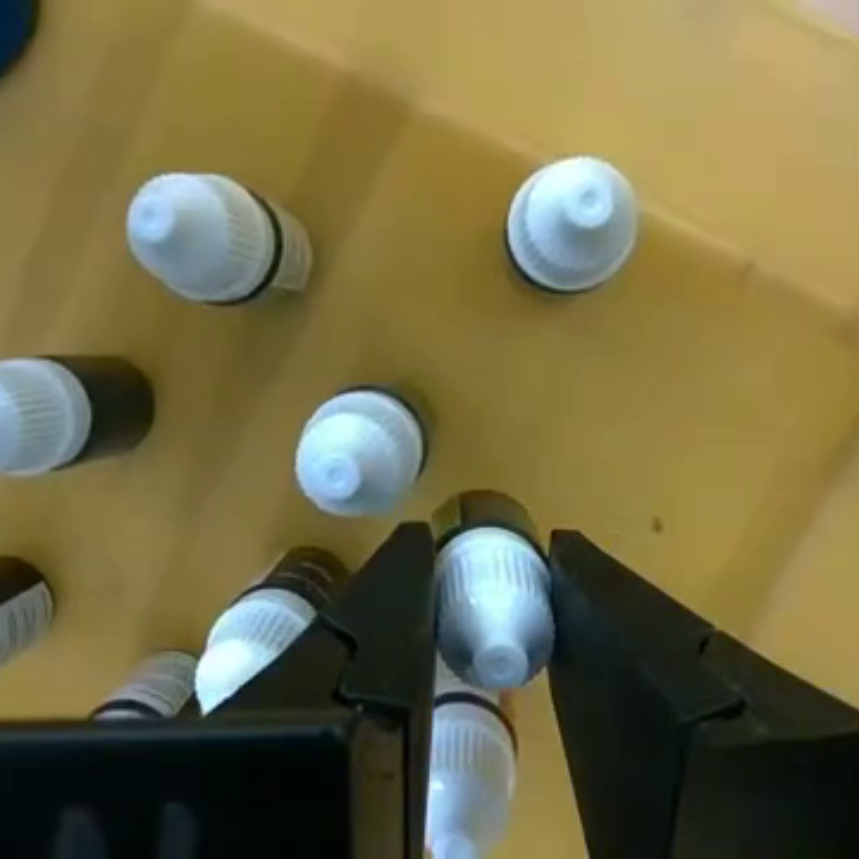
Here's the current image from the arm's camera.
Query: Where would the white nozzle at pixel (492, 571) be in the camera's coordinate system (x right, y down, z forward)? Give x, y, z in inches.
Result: 0.3, 0.6, 3.7
